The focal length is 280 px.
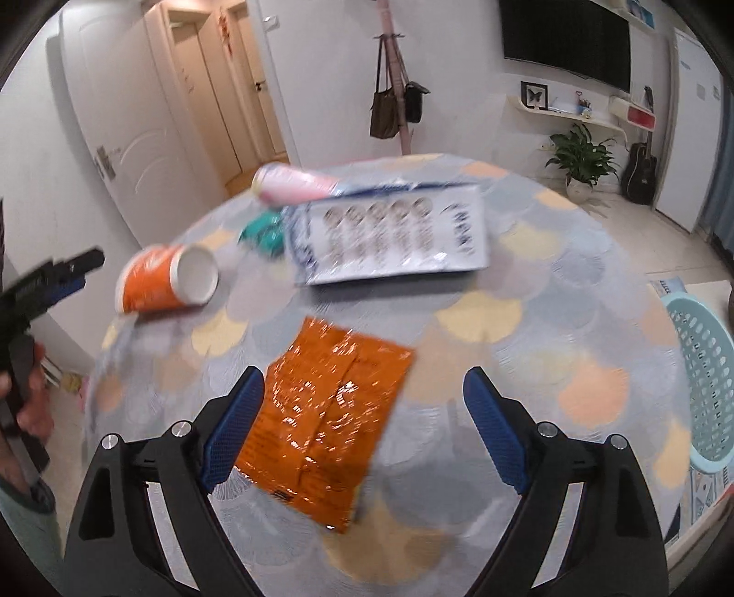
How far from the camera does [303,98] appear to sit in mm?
1260

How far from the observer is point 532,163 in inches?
57.22

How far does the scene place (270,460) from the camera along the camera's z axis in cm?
12.5

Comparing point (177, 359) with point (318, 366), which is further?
point (177, 359)

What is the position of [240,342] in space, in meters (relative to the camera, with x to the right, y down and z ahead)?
(-0.091, 0.032, 0.188)

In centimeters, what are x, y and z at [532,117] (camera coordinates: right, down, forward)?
(101.1, -110.0, 123.2)

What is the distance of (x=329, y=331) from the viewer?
171 mm

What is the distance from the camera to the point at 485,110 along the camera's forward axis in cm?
126.1

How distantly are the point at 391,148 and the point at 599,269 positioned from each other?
156.7 cm

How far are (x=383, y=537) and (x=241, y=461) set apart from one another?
85mm

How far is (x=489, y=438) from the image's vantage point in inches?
3.25

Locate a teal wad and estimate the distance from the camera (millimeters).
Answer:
(261, 234), 237 millimeters

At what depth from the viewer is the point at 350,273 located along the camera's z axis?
0.18 metres

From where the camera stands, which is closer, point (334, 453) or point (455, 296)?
point (334, 453)

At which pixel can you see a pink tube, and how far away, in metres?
[293,183], 0.241 metres

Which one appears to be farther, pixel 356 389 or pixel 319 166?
pixel 319 166

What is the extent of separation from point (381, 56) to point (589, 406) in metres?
1.44

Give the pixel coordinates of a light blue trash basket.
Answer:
(706,381)

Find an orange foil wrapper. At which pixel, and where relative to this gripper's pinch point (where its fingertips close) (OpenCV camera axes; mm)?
(325,418), offset (-22, 26, 9)

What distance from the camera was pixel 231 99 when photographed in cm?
214.3

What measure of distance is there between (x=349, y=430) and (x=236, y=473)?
0.07 m
